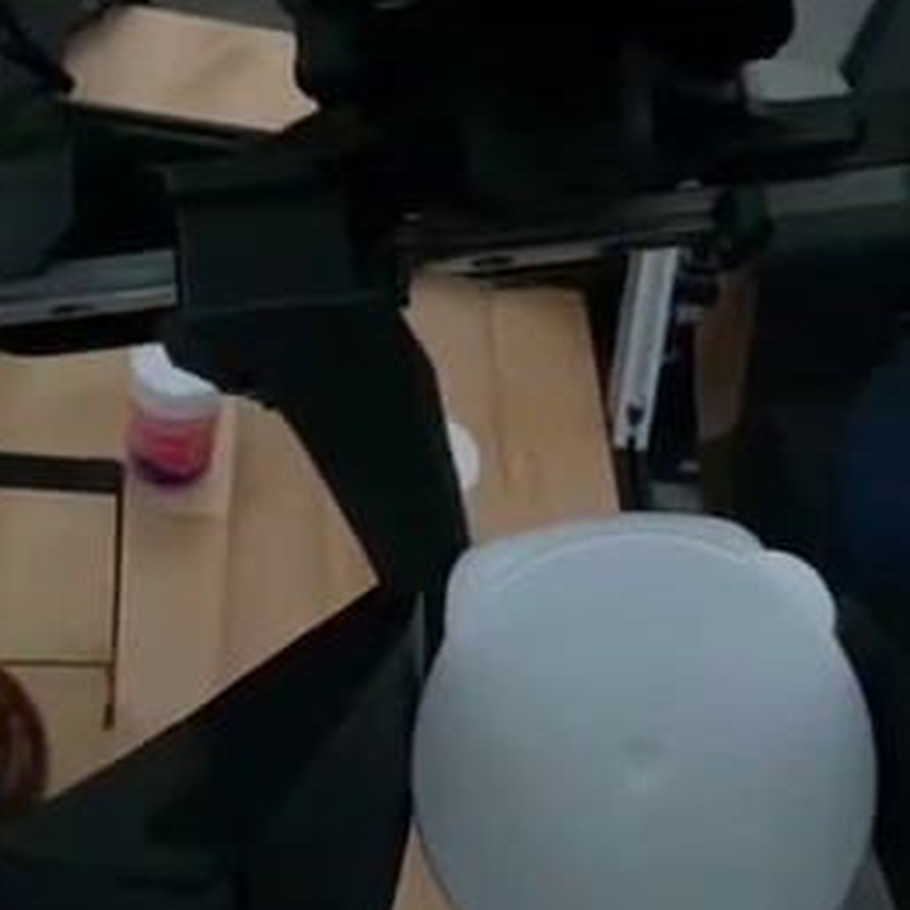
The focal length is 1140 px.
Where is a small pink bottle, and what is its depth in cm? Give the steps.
Location: (180, 439)
Edges: (132, 415), (219, 419)
Size in the image = √((219 − 132)² + (419 − 415)²) = 87 px
Actual size ≈ 3.6 cm
Distance = focal length × actual size / size in the image = 1140 × 3.6 / 87 = 47.2 cm
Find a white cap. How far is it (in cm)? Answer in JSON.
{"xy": [642, 740], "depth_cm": 9.2}
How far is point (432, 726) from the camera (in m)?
0.095
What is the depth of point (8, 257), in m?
0.137
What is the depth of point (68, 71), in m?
0.629
